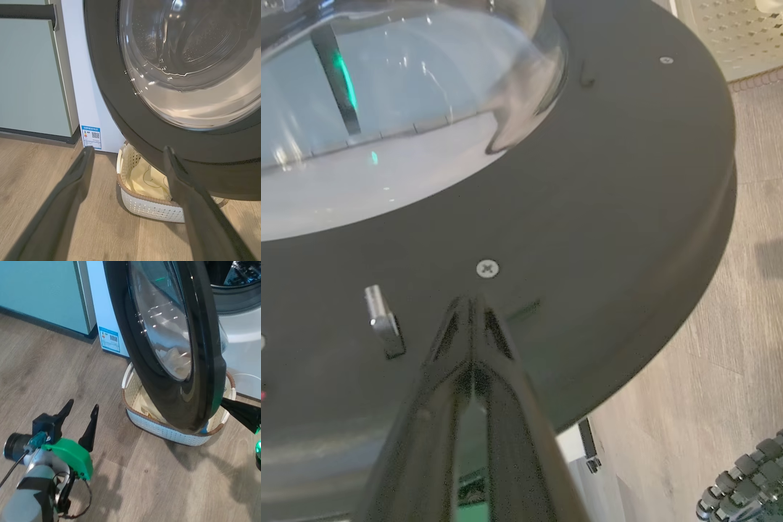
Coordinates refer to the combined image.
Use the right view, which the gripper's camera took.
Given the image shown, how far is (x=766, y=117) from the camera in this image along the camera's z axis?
47.5 cm

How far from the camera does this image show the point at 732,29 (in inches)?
15.45

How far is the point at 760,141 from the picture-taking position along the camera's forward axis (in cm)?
49.1

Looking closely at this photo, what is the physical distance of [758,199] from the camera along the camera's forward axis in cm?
51.3

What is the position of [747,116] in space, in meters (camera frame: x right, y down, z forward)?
(0.298, -0.192, 0.499)

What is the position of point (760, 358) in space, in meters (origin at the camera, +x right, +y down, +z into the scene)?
(0.361, 0.149, 0.579)

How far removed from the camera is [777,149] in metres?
0.474

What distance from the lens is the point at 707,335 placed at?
0.673 meters

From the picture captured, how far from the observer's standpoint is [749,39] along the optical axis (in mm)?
386

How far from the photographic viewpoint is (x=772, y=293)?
1.742 feet
